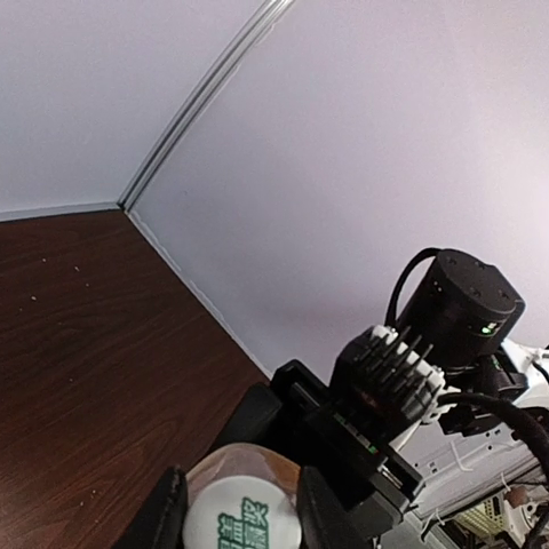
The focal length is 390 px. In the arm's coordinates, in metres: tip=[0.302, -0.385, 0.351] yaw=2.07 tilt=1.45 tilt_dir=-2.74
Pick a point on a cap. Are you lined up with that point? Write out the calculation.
Cap: at (239, 525)
Where the gripper would land if lowered vertically: below the picture
Offset right in the picture ≈ -0.010 m
Offset up in the picture ≈ -0.018 m (measured parallel to the ground, though from here the point appears above the landing spot)
Picture right, in the arm's axes = (cos(yaw), sin(yaw)) = (cos(2.07), sin(2.07)) = (-0.479, 0.878)
Picture up, in the arm's axes = (-sin(yaw), cos(yaw)) = (-0.878, -0.479)
Move = offset right * picture right + offset up * picture up = -0.010 * (-0.479, 0.878) + (-0.018) * (-0.878, -0.479) = (0.021, 0.000) m
Target = tip + move = (0.302, -0.385) + (0.021, 0.000) = (0.323, -0.385) m
Distance to move = sqrt(0.021^2 + 0.000^2) = 0.021 m
Lined up (within 0.02 m)? 0.021 >= 0.02, so no
